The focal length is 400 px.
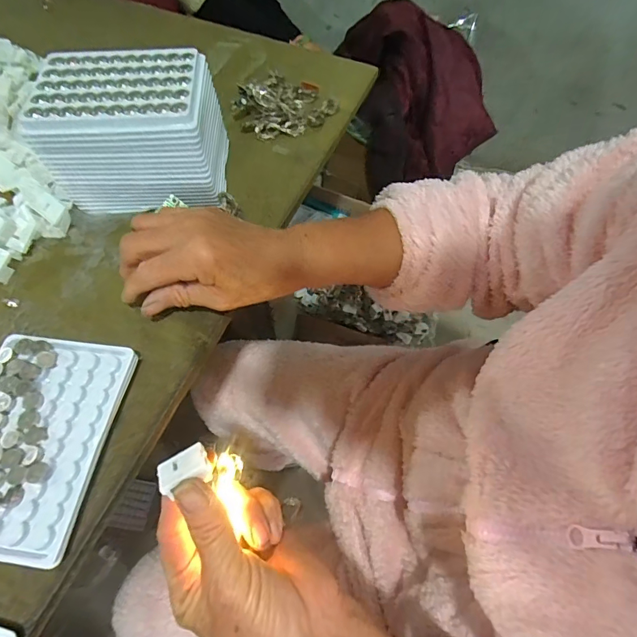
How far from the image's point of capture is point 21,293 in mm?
326

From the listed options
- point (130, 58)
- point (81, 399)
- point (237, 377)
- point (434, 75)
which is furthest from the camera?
point (434, 75)

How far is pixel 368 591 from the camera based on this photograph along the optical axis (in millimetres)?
368

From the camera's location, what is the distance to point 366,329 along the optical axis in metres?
0.734

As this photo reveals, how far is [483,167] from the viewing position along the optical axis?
1285 millimetres

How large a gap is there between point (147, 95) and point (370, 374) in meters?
0.347

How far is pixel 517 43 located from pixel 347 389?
107.5 centimetres

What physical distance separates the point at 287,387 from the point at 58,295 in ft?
0.863

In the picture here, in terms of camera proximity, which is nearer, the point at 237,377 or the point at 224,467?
the point at 224,467

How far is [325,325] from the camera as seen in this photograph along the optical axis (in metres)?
0.753

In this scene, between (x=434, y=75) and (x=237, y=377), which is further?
(x=434, y=75)

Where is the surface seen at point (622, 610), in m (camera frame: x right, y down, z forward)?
(0.126, 0.120, 0.172)

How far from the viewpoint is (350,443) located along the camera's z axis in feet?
1.428

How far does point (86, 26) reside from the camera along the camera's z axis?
0.517 m

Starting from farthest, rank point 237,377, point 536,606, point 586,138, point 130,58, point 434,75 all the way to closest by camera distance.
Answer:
point 586,138
point 434,75
point 237,377
point 130,58
point 536,606

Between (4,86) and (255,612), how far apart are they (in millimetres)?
546

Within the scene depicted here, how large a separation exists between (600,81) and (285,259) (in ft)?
3.652

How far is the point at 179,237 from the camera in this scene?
0.893ft

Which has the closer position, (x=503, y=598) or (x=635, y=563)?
(x=635, y=563)

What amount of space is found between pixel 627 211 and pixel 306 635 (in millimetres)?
283

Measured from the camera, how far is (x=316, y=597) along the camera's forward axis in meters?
0.230

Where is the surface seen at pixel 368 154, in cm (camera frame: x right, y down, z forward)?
(12.7, -41.9, 99.2)

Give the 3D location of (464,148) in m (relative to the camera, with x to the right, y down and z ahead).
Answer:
(0.355, -0.416, 0.946)
